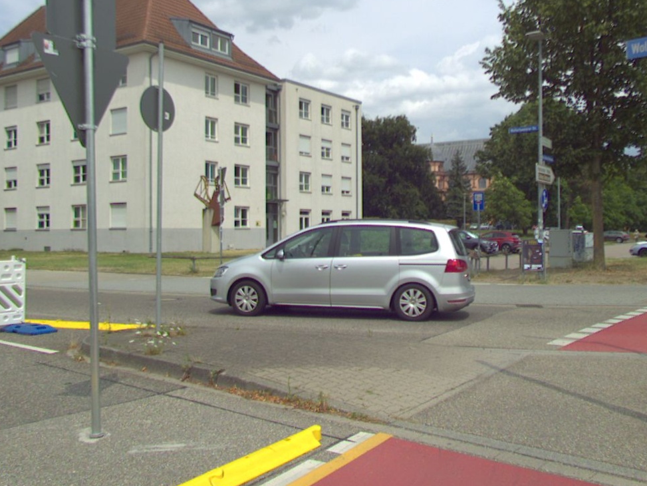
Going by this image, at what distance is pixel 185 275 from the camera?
23054 millimetres

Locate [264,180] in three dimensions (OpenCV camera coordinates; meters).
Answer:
(-4.03, -4.25, 46.07)

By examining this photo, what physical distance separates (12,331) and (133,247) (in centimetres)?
2871

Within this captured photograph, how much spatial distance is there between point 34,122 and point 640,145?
122 ft

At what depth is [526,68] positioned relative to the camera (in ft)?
69.6

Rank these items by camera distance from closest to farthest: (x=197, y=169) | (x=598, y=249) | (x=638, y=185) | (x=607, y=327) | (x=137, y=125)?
(x=607, y=327) → (x=638, y=185) → (x=598, y=249) → (x=137, y=125) → (x=197, y=169)

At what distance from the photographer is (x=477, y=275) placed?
34.7ft

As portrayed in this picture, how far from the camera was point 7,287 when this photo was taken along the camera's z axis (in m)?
10.1

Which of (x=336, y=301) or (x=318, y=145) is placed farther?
(x=318, y=145)

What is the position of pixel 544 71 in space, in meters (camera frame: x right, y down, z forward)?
(7.10, -5.33, 20.89)

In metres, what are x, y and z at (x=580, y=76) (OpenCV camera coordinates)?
(7.70, -4.84, 19.55)

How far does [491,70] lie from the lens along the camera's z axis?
20376 millimetres

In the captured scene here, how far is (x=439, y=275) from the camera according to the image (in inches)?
421

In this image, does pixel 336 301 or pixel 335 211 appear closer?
pixel 336 301

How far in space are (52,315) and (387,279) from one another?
20.9ft

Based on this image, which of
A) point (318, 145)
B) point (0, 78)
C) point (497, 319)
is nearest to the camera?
point (497, 319)

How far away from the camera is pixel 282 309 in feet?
37.2

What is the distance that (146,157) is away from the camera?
123 feet

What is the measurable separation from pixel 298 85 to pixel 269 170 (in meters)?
6.53

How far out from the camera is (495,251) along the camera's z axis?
10690 mm

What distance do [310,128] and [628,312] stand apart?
40058mm

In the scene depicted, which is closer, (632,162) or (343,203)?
(632,162)

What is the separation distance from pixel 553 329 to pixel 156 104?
6473mm
